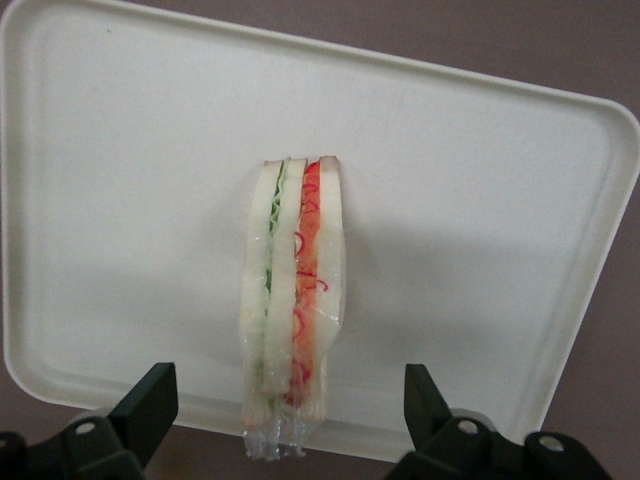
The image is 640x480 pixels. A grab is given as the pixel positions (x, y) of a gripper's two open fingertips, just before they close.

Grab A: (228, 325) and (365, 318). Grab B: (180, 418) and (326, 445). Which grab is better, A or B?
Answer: A

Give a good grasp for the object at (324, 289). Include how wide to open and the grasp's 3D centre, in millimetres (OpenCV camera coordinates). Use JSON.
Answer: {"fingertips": [[228, 305], [363, 306]], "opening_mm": 75, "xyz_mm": [-15, 33, 214]}

